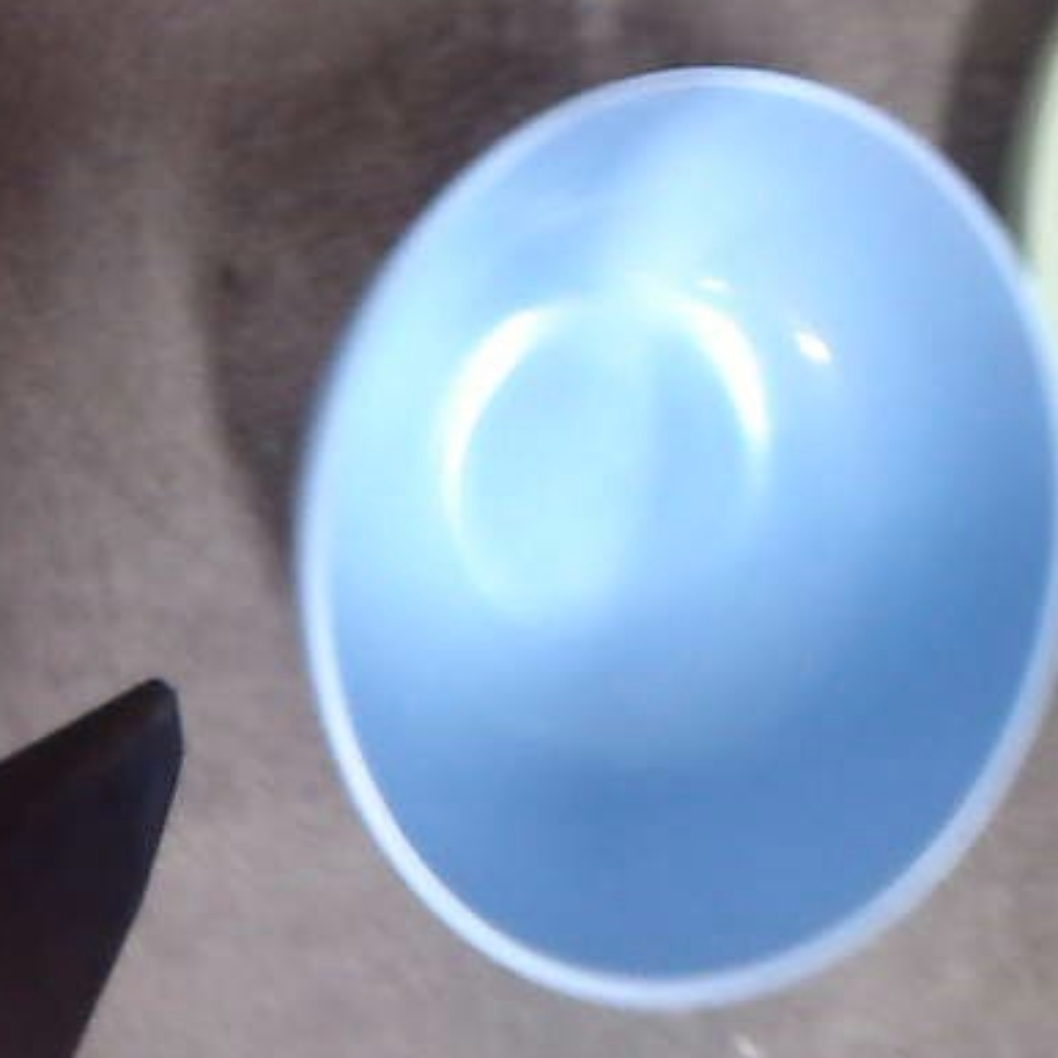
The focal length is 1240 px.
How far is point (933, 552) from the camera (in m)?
0.231
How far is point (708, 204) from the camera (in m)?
0.210
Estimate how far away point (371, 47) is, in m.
0.211
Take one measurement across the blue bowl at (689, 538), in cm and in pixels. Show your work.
Real size ≈ 13.5 cm
Edges: (623, 83), (745, 993)
Size in the image = √((745 - 623)² + (993 - 83)²) = 918 px
